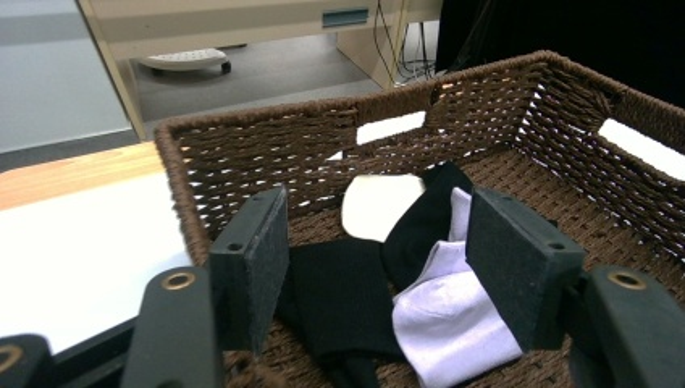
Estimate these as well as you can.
In this image, the depth of the black sock at 338,299 is roughly 26 cm.
Seen from the camera, the cream sock at 380,207 lies at a depth of 32 cm.
In camera coordinates, the spot at 632,18 has a depth of 108 cm.
Relative to the camera, the spot at 155,172 sits at a depth of 39 cm.
Of the spot at 359,249 and the spot at 512,28, the one farther from the camera is the spot at 512,28.
